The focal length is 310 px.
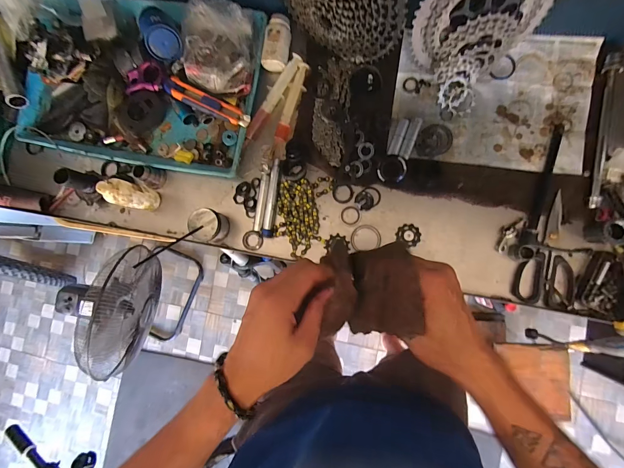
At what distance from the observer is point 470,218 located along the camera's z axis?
19.45 inches

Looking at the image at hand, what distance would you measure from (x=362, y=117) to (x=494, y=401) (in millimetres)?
434

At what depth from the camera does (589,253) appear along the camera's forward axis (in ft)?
1.536

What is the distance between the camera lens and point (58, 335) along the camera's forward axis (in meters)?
1.602

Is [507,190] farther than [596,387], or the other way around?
[596,387]

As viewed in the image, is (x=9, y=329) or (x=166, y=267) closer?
(x=166, y=267)

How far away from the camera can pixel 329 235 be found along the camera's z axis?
0.528 m

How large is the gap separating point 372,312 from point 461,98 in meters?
0.396

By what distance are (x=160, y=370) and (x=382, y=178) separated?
1.735 metres

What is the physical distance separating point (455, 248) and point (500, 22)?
315 mm

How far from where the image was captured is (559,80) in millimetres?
483

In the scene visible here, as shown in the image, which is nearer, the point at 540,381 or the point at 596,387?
the point at 540,381

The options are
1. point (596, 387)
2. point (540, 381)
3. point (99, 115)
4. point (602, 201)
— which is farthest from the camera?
point (596, 387)

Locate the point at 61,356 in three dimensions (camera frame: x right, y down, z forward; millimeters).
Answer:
(-1312, 641, 1617)

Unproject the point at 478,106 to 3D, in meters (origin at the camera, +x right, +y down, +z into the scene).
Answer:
(0.266, -0.203, 0.495)

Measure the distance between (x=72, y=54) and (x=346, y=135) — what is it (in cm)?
50.6

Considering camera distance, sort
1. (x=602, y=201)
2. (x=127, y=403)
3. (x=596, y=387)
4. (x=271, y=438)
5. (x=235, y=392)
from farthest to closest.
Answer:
(x=127, y=403)
(x=596, y=387)
(x=602, y=201)
(x=271, y=438)
(x=235, y=392)

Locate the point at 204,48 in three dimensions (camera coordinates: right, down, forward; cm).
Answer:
(-17.4, -30.0, 50.0)

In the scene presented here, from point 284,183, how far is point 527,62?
17.01 inches

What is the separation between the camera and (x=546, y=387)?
35.40 inches

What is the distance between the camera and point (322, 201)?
20.96 inches

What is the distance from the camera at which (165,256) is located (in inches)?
56.75

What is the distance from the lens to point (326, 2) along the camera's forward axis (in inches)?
15.94
